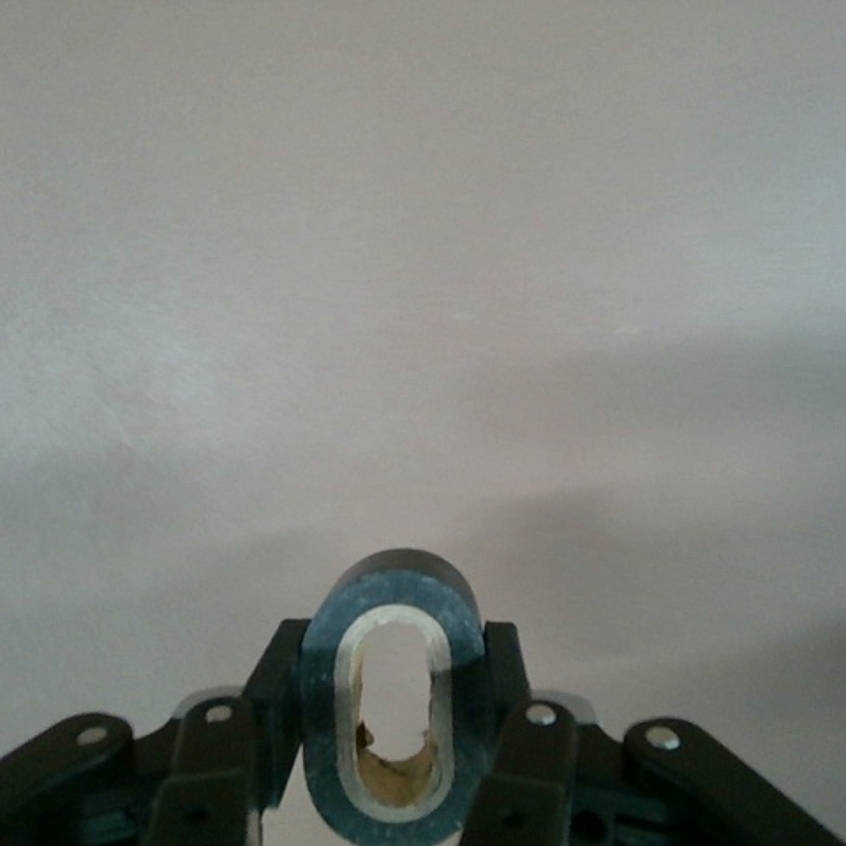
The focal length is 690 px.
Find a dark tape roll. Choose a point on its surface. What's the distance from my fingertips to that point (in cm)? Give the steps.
Where the fingertips would meet: pixel (396, 688), depth ≈ 16.4 cm
Dark tape roll: pixel (372, 801), depth ≈ 13.3 cm
Ahead = object depth - fingertip depth = 13.3 - 16.4 = -3.1 cm
Right of the fingertips ≈ -0.3 cm
Down from the fingertips ≈ 1.0 cm
Straight-line distance = √(ahead² + right² + down²) = √((-3.1)² + (-0.3)² + 1.0²) = 3.3 cm
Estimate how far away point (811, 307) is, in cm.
23.9
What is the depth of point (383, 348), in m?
0.25
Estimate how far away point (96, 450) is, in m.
0.25
